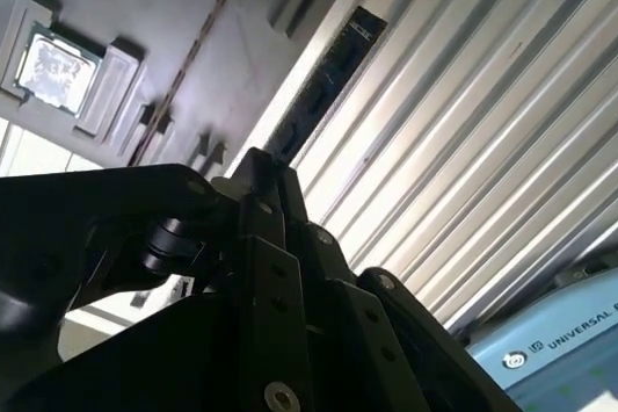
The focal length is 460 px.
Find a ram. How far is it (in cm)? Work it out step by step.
Position in the image: (326, 91)
Edge pixels: (274, 156), (372, 15)
Span in the image = sqrt((372 - 274)^2 + (156 - 15)^2) = 172 px
Actual span ≈ 5.2 cm
Depth = focal length * actual span / span in the image = 460 * 5.2 / 172 = 13.9 cm
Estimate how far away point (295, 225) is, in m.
0.12
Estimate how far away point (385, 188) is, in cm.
29.5
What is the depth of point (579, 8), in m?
0.24
